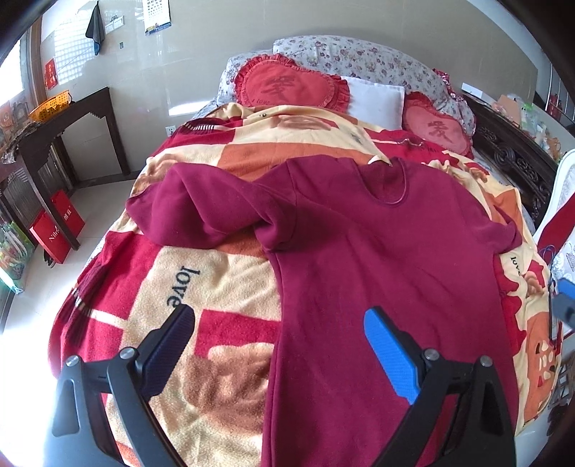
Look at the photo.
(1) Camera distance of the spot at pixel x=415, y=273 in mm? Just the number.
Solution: 246
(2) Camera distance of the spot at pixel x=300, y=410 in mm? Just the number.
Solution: 156
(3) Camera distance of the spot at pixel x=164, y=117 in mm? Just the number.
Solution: 1177
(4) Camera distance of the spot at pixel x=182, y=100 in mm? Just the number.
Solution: 1094
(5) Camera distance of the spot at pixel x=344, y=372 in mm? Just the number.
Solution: 181
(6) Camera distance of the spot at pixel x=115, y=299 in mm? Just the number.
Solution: 204
